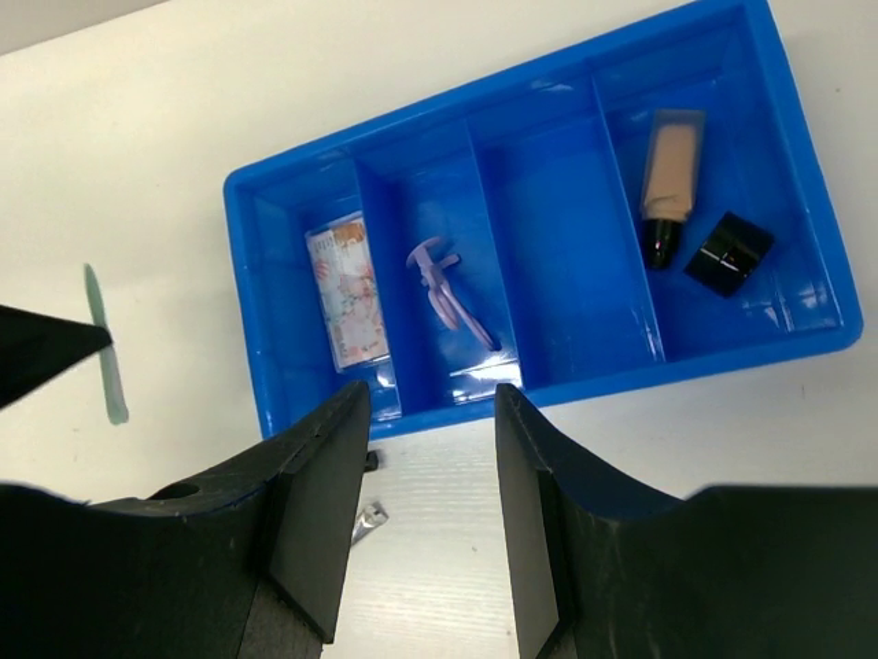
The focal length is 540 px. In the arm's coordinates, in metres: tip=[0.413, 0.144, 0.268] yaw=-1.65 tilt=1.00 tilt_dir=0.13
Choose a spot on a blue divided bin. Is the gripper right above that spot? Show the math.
Blue divided bin: at (516, 165)
Where the gripper would land: (552, 385)
Error right in the picture ~ -0.023 m
Error up in the picture ~ 0.160 m
Picture right, in the arm's axes = (cos(yaw), sin(yaw)) = (cos(-1.65), sin(-1.65)) = (-0.079, -0.997)
Picture up, in the arm's axes = (-sin(yaw), cos(yaw)) = (0.997, -0.079)
Move = error right * picture right + error up * picture up = -0.023 * (-0.079, -0.997) + 0.160 * (0.997, -0.079) = (0.161, 0.010) m
Target = tip + move = (0.413, 0.144) + (0.161, 0.010) = (0.574, 0.154) m
Distance to move = sqrt(0.161**2 + 0.010**2) = 0.161 m
Lined up (within 0.02 m)? 0.161 >= 0.02, so no
